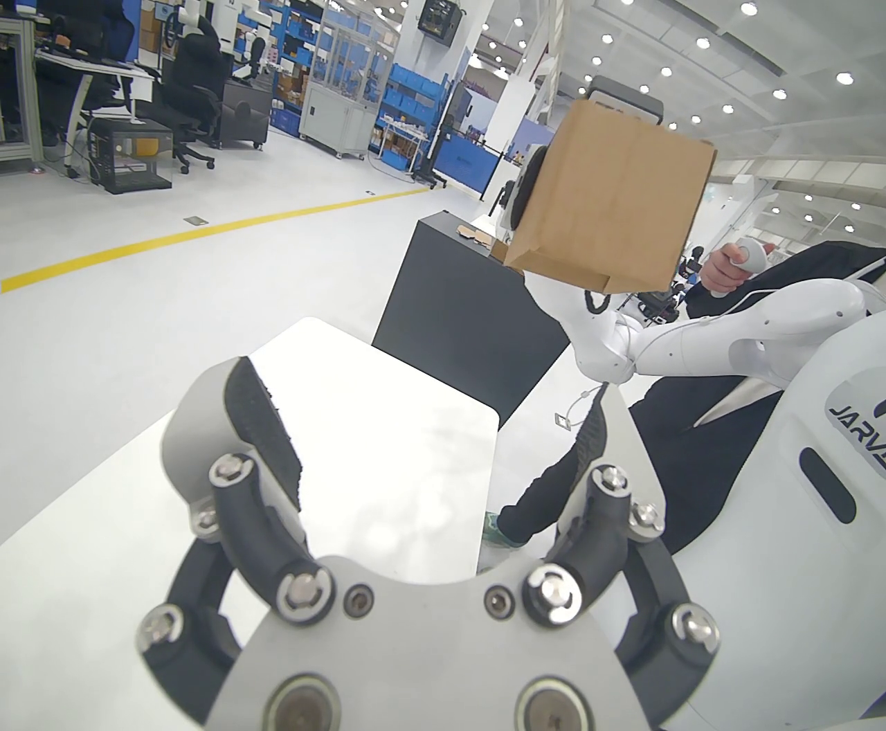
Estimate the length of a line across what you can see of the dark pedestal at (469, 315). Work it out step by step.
Real span ≈ 70.8 cm
Edges: (399, 270), (549, 367)
Span in the image = √((549 − 399)² + (367 − 270)²) = 179 px
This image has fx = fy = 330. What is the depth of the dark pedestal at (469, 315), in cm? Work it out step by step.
Distance = focal length × real span / span in the image = 330 × 70.8 / 179 = 130.5 cm
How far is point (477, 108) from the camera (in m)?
6.233
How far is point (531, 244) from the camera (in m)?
0.182
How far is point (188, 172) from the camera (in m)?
2.788
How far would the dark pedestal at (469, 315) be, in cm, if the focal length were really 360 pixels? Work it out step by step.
Distance = focal length × real span / span in the image = 360 × 70.8 / 179 = 142.4 cm
